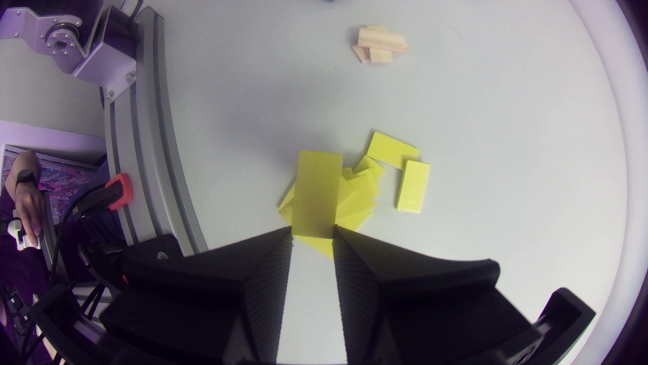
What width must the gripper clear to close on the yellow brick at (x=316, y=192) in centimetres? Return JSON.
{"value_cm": 2.4}
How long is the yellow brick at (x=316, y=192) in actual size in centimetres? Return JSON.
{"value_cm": 4.8}
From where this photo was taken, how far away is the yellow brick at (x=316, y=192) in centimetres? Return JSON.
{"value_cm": 12.8}
